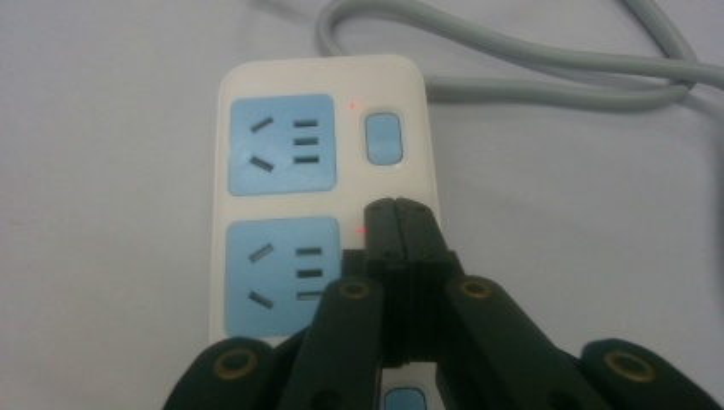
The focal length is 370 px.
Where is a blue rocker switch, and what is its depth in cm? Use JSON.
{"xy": [383, 137], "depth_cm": 12.1}
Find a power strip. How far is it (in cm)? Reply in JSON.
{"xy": [282, 197], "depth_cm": 11.5}
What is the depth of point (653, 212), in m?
0.145
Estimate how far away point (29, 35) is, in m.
0.163
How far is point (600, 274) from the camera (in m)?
0.139
